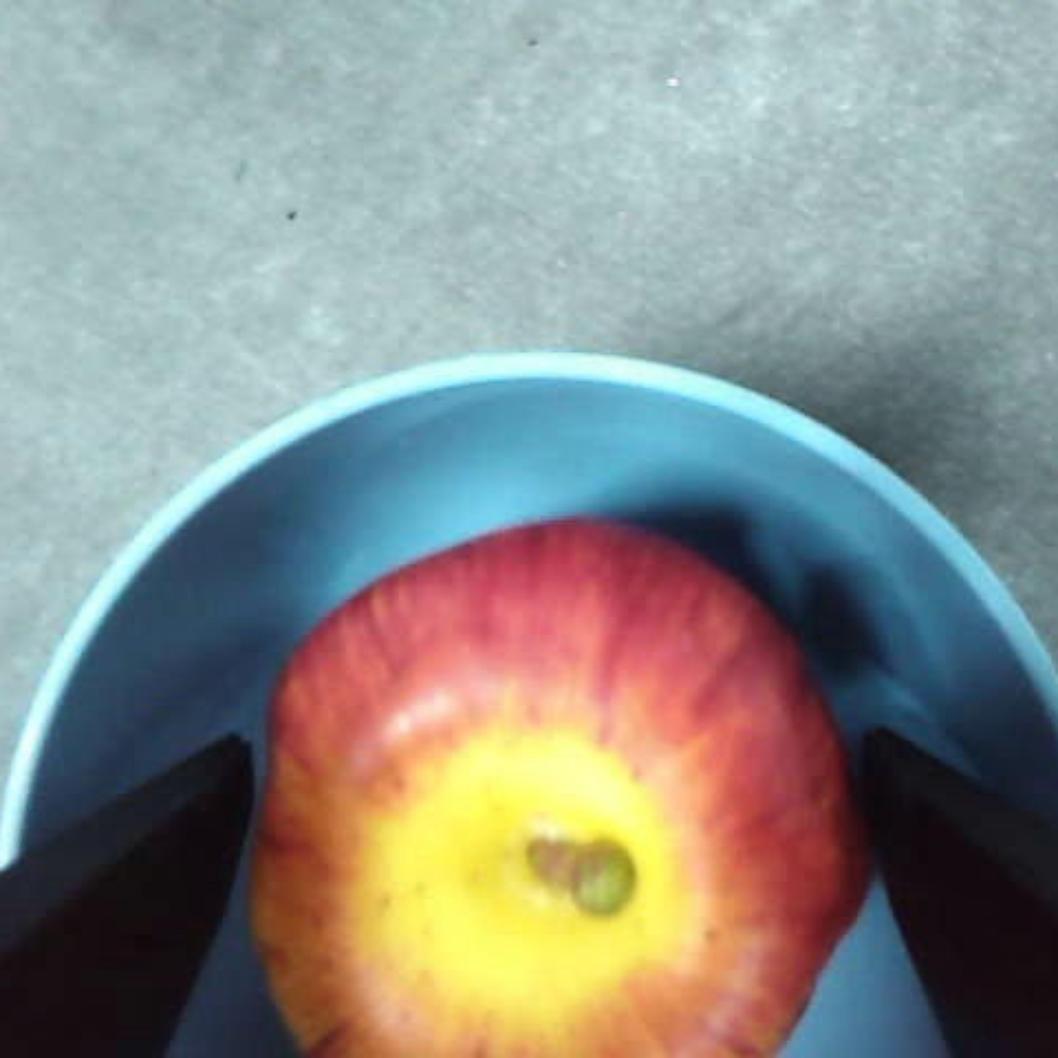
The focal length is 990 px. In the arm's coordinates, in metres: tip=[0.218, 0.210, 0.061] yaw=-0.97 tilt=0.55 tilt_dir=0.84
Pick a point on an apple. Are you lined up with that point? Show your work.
Apple: at (563, 827)
Going straight down, the gripper lands at: (565, 764)
Gap right in the picture ≈ 0.003 m
Gap up in the picture ≈ -0.004 m
Picture right, in the arm's axes = (cos(yaw), sin(yaw)) = (cos(-0.97), sin(-0.97)) = (0.565, -0.825)
Picture up, in the arm's axes = (-sin(yaw), cos(yaw)) = (0.825, 0.565)
Move = gap right × picture right + gap up × picture up = 0.003 × (0.565, -0.825) + (-0.004) × (0.825, 0.565) = (-0.002, -0.005) m
Target = tip + move = (0.218, 0.210) + (-0.002, -0.005) = (0.216, 0.205) m
Length of the move = √((-0.002)² + (-0.005)²) = 0.005 m
Lined up (within 0.02 m)? 0.005 < 0.02, so yes
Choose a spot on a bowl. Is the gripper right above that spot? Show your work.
Bowl: at (415, 461)
Going straight down, the gripper lands at: (565, 764)
Gap right in the picture ≈ -0.019 m
Gap up in the picture ≈ 0.037 m
Picture right, in the arm's axes = (cos(yaw), sin(yaw)) = (cos(-0.97), sin(-0.97)) = (0.565, -0.825)
Picture up, in the arm's axes = (-sin(yaw), cos(yaw)) = (0.825, 0.565)
Move = gap right × picture right + gap up × picture up = -0.019 × (0.565, -0.825) + 0.037 × (0.825, 0.565) = (0.020, 0.037) m
Target = tip + move = (0.218, 0.210) + (0.020, 0.037) = (0.238, 0.247) m
Length of the move = √(0.020² + 0.037²) = 0.042 m
Lined up (within 0.02 m)? 0.042 ≥ 0.02, so no
